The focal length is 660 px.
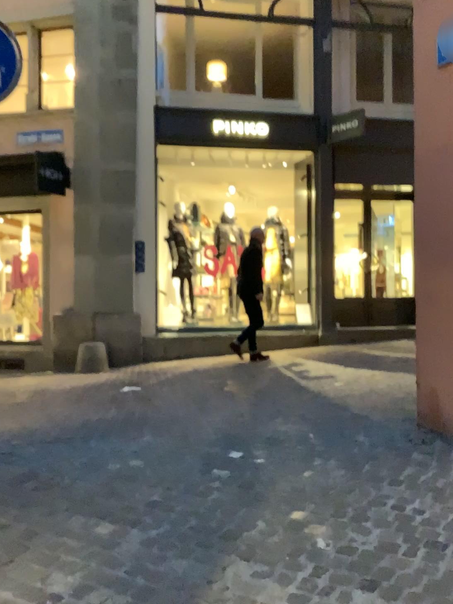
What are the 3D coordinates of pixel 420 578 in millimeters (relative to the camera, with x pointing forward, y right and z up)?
(2507, 723, -1029)

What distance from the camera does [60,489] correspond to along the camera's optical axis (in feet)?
11.8

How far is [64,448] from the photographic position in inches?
168

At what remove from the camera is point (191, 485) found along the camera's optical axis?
11.7ft

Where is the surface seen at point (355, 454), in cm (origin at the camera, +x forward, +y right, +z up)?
(404, 78, -92)

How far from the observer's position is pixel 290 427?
472cm

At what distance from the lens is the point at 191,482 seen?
3612 millimetres

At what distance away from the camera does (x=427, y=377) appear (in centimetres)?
442

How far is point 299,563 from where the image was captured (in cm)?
268

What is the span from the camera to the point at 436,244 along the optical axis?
4283 mm

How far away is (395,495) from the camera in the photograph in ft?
10.9
